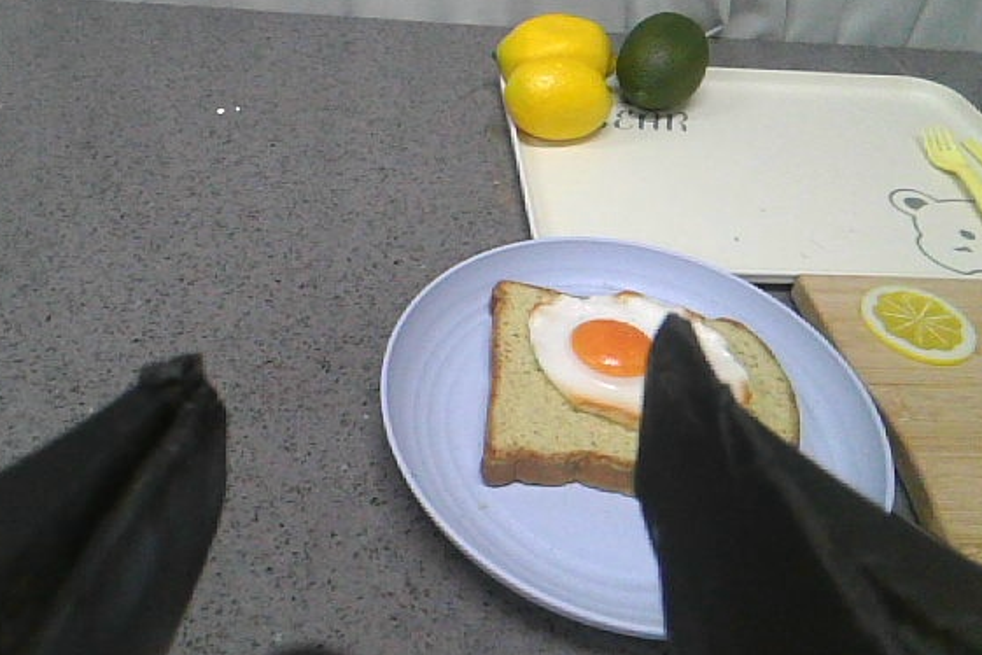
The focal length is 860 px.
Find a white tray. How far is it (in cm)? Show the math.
Position in the image: (786, 176)
Opposite edges: (519, 174), (946, 174)
Size in pixels = 946 − 519 = 427 px
Actual size ≈ 31.0 cm
Depth = focal length × actual size ÷ size in pixels = 860 × 31.0 ÷ 427 = 62.4 cm
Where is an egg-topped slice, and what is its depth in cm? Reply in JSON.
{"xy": [592, 342], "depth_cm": 40.6}
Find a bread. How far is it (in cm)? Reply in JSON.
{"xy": [541, 442], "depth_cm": 37.1}
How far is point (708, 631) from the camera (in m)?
0.092
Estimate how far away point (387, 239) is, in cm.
51.6
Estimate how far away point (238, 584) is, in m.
0.335
